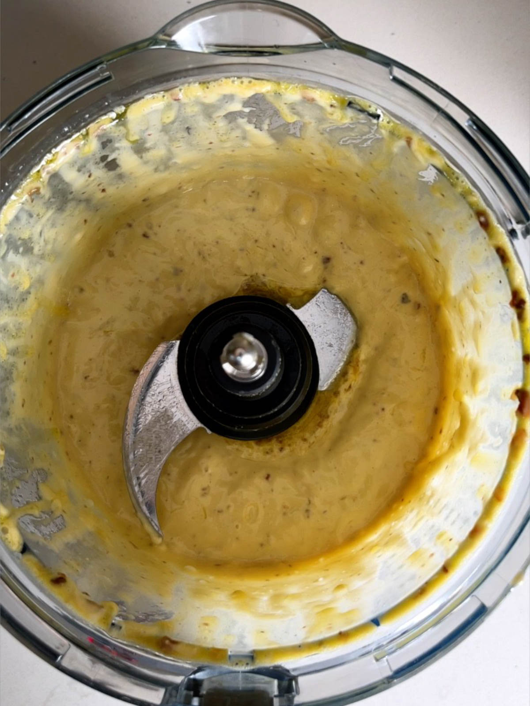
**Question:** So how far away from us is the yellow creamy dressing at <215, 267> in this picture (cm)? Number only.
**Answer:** 34.7

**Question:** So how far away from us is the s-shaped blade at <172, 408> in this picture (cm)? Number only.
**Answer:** 35.4

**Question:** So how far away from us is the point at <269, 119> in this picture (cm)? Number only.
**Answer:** 32.7

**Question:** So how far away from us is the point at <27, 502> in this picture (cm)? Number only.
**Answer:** 33.4

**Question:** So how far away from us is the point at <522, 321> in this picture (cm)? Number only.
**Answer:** 32.5

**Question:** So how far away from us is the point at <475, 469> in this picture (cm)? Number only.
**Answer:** 34.0

